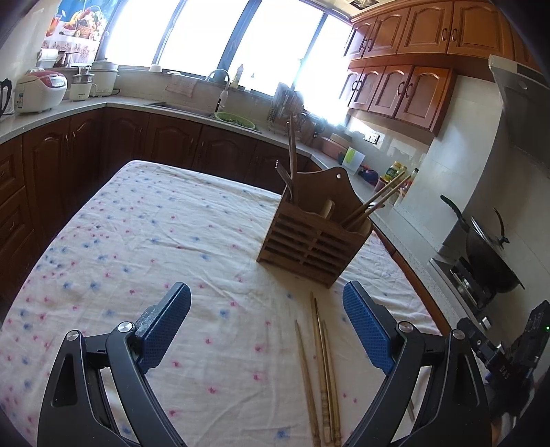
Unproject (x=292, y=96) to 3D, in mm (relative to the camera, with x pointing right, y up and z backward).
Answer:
(209, 989, -1396)

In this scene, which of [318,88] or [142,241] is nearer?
[142,241]

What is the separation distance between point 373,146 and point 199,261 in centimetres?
170.0

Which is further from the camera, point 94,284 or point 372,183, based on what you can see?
point 372,183

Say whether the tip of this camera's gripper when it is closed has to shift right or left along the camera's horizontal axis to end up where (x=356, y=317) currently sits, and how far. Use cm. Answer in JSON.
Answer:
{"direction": "right", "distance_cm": 4.5}

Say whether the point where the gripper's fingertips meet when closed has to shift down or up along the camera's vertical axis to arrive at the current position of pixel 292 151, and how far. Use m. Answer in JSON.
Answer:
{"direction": "up", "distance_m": 0.133}

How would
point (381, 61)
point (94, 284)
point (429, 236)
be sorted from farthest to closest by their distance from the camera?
point (381, 61)
point (429, 236)
point (94, 284)

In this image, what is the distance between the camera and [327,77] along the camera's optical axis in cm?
162.8

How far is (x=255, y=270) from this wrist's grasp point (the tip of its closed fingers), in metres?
0.200

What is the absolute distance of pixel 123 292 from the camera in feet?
0.659

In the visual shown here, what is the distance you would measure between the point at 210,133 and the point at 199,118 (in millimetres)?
118

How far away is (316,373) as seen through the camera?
205mm

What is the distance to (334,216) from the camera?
0.348m

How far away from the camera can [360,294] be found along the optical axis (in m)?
0.093

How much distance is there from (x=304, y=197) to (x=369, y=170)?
1.247 m

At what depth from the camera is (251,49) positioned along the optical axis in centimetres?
141.5

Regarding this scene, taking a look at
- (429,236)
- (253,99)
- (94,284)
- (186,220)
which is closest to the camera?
(94,284)

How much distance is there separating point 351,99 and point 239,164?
1070mm

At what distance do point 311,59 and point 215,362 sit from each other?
2.229 metres

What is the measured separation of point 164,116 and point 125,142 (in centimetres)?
32.4

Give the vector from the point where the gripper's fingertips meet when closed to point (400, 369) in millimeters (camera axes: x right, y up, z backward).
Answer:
(44, -11, 85)

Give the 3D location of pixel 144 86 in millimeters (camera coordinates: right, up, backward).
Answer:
(-1012, 1175, -1296)

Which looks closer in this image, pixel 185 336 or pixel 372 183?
pixel 185 336

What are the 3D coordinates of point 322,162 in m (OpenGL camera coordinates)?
(0.335, 0.366, -1.166)

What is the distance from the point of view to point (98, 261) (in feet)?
0.701

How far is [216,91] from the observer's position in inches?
56.72

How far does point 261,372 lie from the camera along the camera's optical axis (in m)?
0.190
